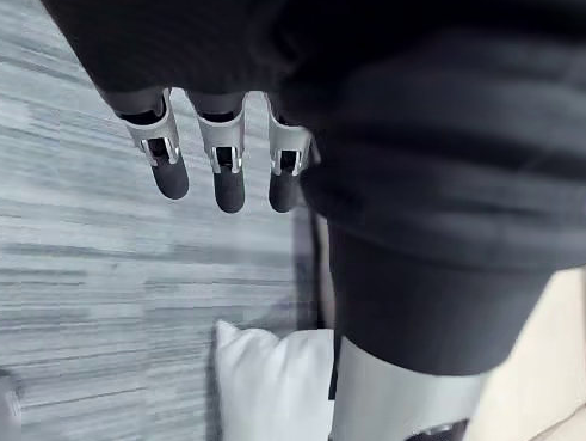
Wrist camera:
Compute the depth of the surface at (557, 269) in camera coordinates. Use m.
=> The depth is 0.061 m.
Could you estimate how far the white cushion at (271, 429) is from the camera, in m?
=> About 0.577 m.
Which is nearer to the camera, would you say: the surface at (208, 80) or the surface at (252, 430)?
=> The surface at (208, 80) is nearer.
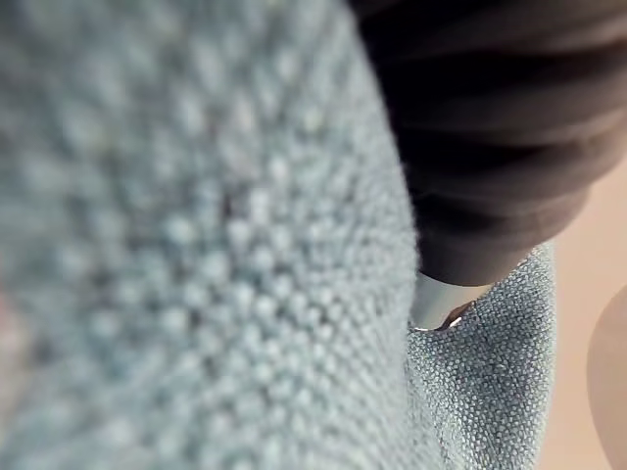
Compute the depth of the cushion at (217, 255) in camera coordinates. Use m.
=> The depth is 0.034 m.
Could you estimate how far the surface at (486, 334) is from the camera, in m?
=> About 0.104 m.
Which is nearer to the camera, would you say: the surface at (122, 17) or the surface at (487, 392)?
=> The surface at (122, 17) is nearer.
